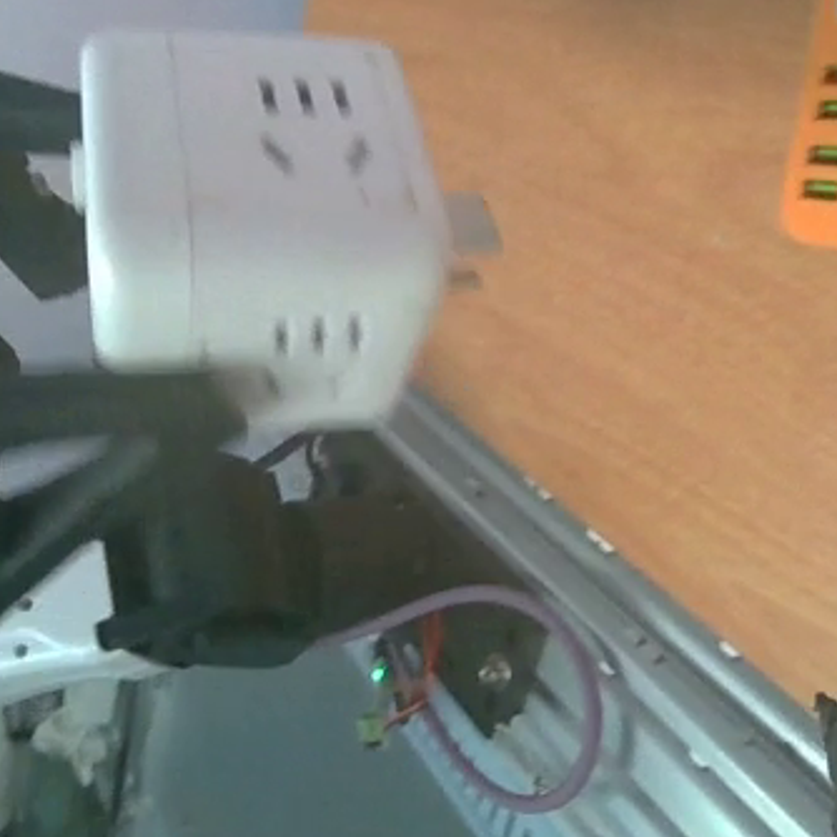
**Question:** Drag the cube plug horizontally toward the nearest side edge of the frame. Which of its sides is at the front, right or left?
A) right
B) left
**Answer:** B

**Question:** Would the test x < width / 2 evaluate to true for the cube plug?
A) no
B) yes
**Answer:** B

